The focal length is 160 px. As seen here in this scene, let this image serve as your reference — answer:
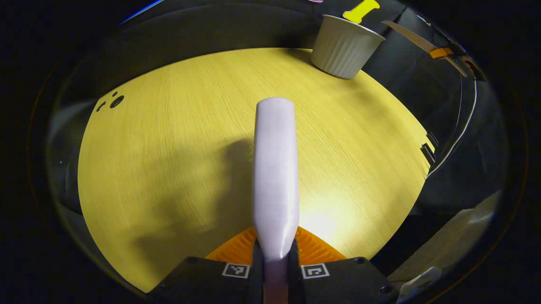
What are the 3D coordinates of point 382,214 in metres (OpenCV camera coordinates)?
(0.220, 0.137, 0.215)

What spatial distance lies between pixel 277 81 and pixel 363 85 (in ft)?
1.109

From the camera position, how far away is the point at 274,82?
33.4 centimetres

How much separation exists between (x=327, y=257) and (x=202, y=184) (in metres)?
0.188

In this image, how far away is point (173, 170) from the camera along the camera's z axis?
0.202 meters

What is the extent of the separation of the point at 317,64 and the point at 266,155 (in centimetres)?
46.7

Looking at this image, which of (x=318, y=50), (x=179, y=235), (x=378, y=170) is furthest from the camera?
(x=318, y=50)

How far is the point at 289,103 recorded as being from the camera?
0.144m

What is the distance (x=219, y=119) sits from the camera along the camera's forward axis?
25.8 cm

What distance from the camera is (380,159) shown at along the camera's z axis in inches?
10.89

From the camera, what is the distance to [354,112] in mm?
333

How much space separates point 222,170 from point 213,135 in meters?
0.070

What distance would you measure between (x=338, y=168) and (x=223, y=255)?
232mm

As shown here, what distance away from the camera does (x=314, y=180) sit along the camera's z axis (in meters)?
0.231

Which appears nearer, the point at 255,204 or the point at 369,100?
the point at 255,204

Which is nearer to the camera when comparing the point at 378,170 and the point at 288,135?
the point at 288,135

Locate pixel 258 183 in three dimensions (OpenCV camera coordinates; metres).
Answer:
(-0.009, 0.027, 0.112)

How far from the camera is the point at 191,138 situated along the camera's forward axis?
0.232m

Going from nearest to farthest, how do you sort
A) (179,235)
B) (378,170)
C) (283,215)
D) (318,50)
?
(283,215) → (179,235) → (378,170) → (318,50)

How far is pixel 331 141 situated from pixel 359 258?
9.58 inches

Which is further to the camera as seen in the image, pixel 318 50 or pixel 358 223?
pixel 318 50

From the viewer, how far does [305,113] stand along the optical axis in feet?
0.979

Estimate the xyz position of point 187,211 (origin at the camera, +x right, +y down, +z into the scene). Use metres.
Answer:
(-0.118, 0.093, 0.178)
